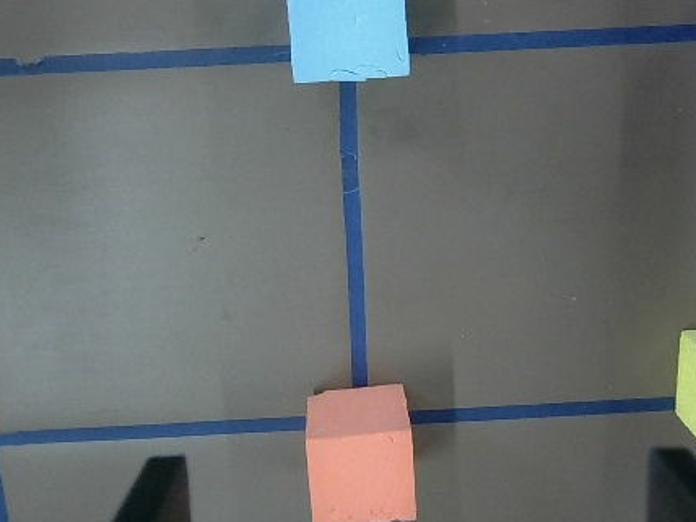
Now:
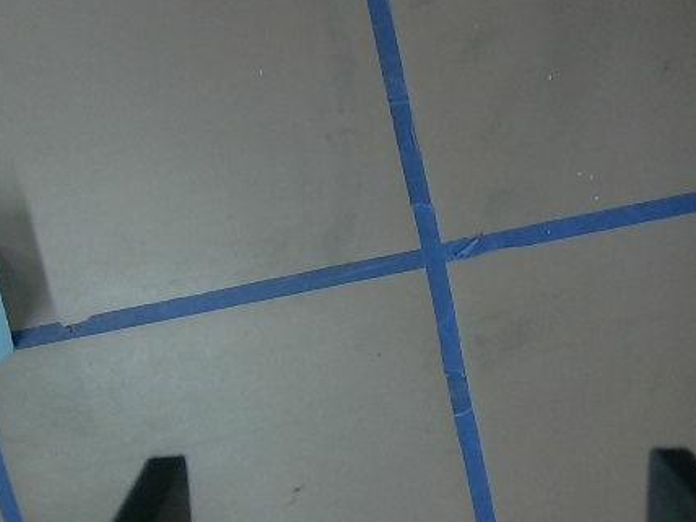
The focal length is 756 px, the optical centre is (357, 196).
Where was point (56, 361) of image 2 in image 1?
[6, 93]
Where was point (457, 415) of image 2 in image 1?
[346, 192]
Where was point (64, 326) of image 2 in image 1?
[20, 63]
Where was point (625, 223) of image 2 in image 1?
[506, 47]
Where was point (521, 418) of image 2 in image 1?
[397, 202]
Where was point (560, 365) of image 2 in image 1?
[436, 161]
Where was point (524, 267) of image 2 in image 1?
[419, 72]
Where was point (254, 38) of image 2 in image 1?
out of view
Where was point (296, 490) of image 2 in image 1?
[201, 239]
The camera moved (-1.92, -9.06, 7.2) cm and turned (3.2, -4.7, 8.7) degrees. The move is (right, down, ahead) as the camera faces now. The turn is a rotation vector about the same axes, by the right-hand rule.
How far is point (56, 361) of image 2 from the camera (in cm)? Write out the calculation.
Same point in image 1: (6, 93)
Lens distortion: small
Without the rotation = (6, 93) rotated by (-3.2, 4.7, -8.7) degrees = (72, 186)
Parallax in y = 186 − 361 = -175 px
Pixels from centre = 186 − 196 = -10 px
Depth = (focal length × move down − pixels from centre × move ahead) ÷ parallax = (756 × (-9.06) − (-10) × 7.2) ÷ (-175) = (-6849.36 − (-72)) ÷ (-175) = -6777.36 ÷ (-175) = 38.7 cm
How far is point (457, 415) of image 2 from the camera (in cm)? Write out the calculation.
Same point in image 1: (346, 192)
Lens distortion: small
Without the rotation = (346, 192) rotated by (-3.2, 4.7, -8.7) degrees = (411, 231)
Parallax in y = 231 − 415 = -184 px
Pixels from centre = 231 − 196 = 35 px
Depth = (focal length × move down − pixels from centre × move ahead) ÷ parallax = (756 × (-9.06) − 35 × 7.2) ÷ (-184) = (-6849.36 − 252) ÷ (-184) = -7101.36 ÷ (-184) = 38.6 cm
